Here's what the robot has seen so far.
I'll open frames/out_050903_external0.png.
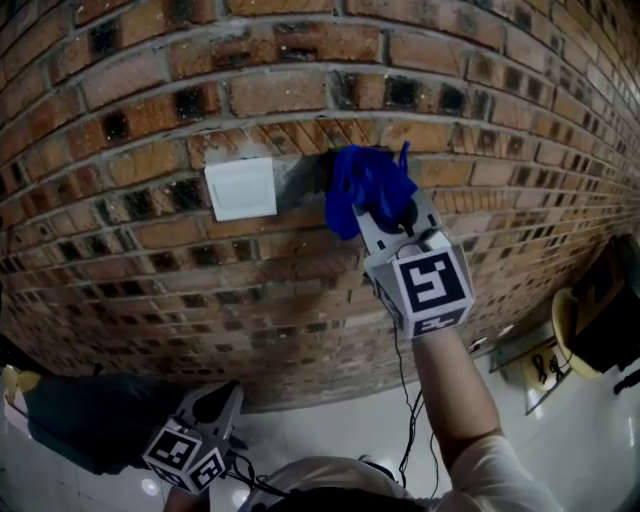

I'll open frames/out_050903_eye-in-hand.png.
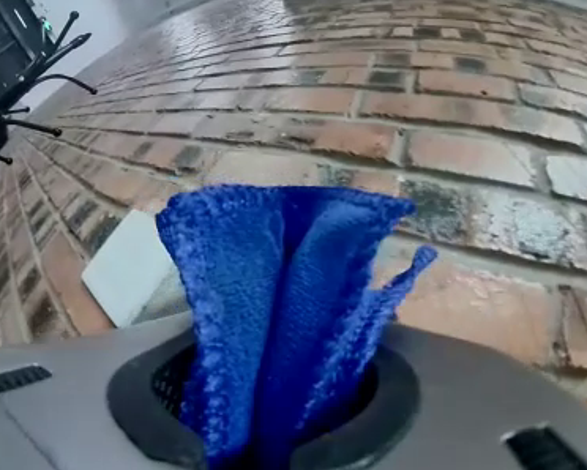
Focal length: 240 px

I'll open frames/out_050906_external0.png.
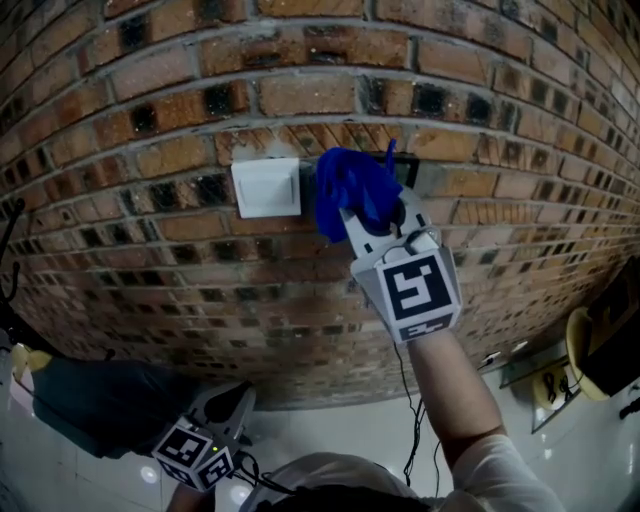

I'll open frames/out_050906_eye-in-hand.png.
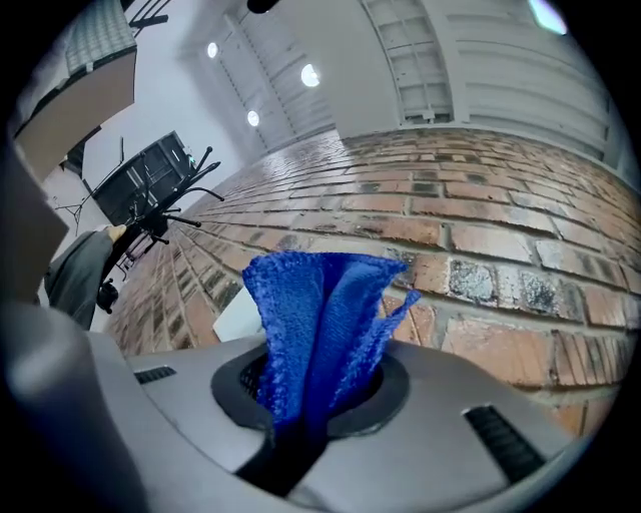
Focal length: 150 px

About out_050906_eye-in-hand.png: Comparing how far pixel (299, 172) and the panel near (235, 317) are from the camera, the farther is pixel (299, 172).
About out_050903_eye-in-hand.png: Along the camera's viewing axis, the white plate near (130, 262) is 18.2cm out.
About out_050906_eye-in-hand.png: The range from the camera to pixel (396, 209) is 21.0cm.
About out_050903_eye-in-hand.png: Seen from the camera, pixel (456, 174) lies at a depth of 15.8cm.
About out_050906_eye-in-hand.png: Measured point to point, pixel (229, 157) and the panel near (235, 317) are 552.6cm apart.
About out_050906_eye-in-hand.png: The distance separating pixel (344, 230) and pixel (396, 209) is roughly 8.7cm.
